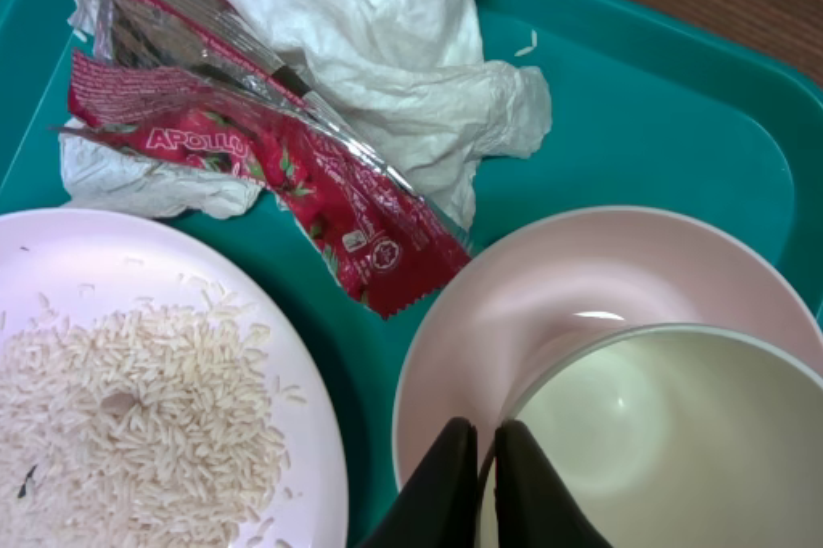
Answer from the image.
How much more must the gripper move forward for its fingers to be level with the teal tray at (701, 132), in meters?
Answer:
Around 0.118 m to go.
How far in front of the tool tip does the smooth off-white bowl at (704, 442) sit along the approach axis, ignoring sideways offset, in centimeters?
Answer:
2.6 cm more.
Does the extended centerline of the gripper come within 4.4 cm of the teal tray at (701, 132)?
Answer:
Nope.
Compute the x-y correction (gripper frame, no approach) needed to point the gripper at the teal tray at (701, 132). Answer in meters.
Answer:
Move 0.078 m right and 0.034 m up.
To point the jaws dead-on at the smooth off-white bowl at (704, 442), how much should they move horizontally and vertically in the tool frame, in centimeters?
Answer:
Shift 5.4 cm right and 2.4 cm down.
